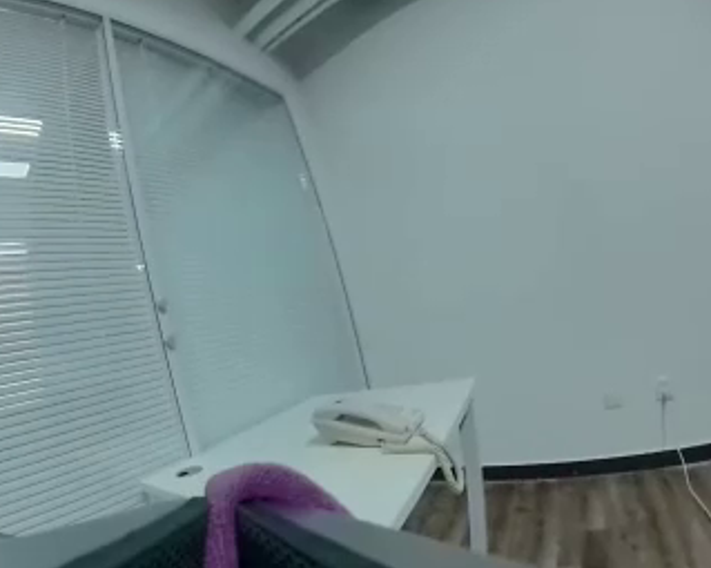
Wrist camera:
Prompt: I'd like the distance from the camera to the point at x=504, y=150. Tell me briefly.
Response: The point at x=504, y=150 lies at roughly 171cm from the camera.

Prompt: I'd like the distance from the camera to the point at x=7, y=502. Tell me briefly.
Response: The point at x=7, y=502 lies at roughly 34cm from the camera.

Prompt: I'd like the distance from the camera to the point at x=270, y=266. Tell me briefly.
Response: The point at x=270, y=266 lies at roughly 136cm from the camera.

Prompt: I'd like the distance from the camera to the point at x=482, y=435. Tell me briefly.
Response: The point at x=482, y=435 lies at roughly 177cm from the camera.

